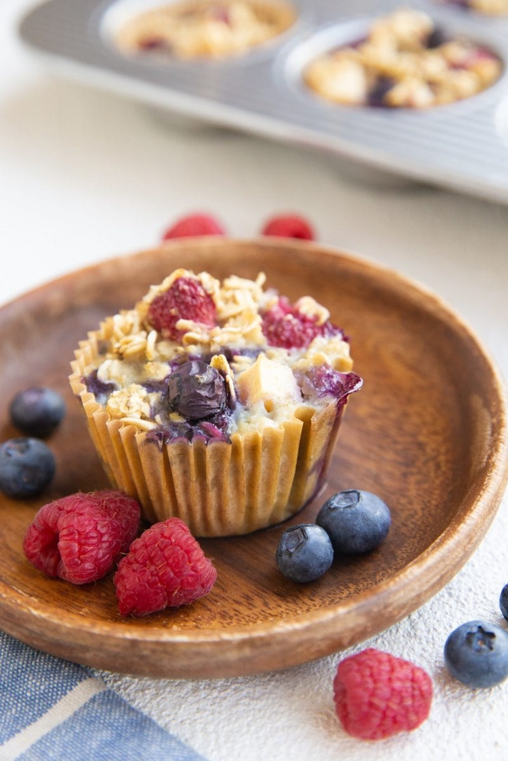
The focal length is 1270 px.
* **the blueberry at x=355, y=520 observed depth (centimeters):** 29.7
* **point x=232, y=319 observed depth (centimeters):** 31.9
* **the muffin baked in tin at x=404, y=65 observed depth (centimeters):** 46.2
